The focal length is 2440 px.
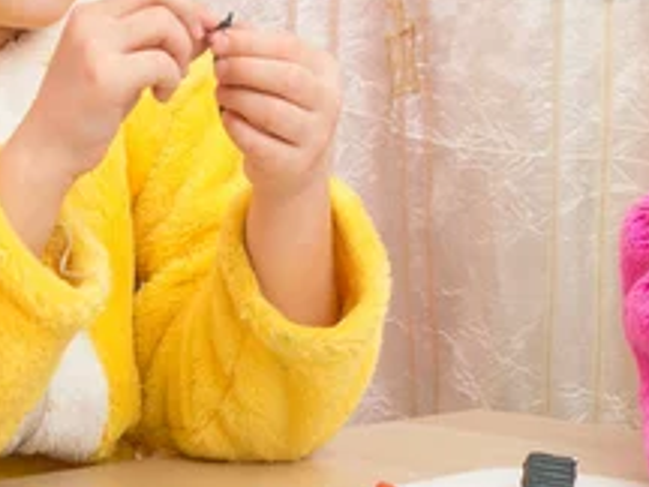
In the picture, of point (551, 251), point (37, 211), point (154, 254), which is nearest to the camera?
point (37, 211)

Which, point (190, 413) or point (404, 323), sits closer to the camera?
point (190, 413)

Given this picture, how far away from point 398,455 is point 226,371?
0.09 metres

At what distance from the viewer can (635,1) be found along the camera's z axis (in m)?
1.51

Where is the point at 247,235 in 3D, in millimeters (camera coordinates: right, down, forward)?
(-37, -4, 1179)

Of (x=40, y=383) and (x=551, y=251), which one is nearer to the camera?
(x=40, y=383)

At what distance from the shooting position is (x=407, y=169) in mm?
1645

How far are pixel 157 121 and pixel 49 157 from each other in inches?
8.6

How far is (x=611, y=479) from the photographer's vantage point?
3.68ft

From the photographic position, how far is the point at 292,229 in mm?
1159

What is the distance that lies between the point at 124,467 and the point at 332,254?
142mm

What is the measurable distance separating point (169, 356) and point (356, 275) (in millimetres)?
113

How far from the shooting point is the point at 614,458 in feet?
3.88

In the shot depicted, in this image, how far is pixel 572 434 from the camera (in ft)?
4.14

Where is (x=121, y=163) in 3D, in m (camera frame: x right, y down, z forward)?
(-0.10, -0.04, 1.25)

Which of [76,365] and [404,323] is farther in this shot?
[404,323]

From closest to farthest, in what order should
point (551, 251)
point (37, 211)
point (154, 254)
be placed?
point (37, 211)
point (154, 254)
point (551, 251)

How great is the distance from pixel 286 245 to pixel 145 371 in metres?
0.14

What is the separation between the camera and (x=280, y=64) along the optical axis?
1.13m

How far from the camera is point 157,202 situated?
128 centimetres

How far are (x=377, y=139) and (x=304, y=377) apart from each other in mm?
517

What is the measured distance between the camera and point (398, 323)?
168cm

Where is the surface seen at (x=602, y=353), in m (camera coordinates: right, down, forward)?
(0.18, 0.07, 1.55)
